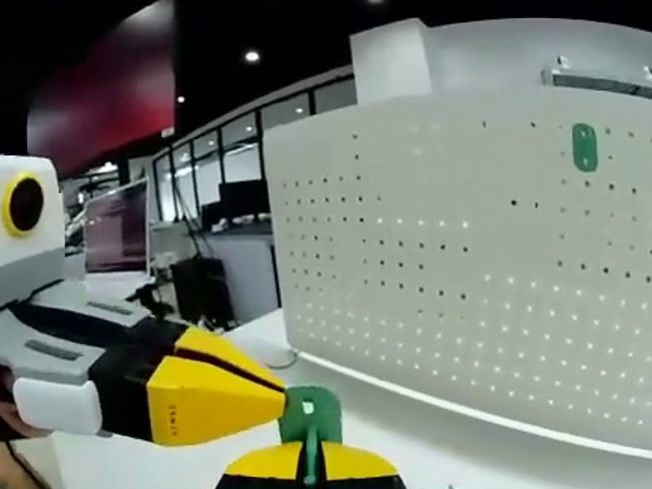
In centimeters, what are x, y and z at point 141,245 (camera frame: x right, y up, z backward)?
(-43.2, 1.2, -66.2)

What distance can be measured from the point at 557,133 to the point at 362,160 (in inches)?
8.77

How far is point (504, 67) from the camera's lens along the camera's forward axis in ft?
6.756

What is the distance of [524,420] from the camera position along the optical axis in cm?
28.0

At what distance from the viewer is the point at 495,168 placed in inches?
10.82

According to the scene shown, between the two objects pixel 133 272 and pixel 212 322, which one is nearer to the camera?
pixel 133 272

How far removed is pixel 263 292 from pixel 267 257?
11.20 inches

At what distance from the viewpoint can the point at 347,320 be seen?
1.422ft

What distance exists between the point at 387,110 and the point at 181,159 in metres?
6.345

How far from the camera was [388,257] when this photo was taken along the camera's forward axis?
374mm

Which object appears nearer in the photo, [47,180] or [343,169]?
[47,180]

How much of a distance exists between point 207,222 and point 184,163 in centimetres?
357.2

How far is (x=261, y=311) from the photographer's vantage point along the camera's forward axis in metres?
2.396

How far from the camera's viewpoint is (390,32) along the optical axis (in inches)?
93.43

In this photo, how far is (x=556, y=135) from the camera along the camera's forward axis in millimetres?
227

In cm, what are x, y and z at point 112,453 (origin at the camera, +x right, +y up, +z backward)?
(-27.1, -25.2, -26.9)

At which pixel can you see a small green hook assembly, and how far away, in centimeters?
[310, 417], 11.1 centimeters

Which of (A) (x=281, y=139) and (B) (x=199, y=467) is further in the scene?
(A) (x=281, y=139)

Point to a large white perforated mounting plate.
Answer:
(533,269)
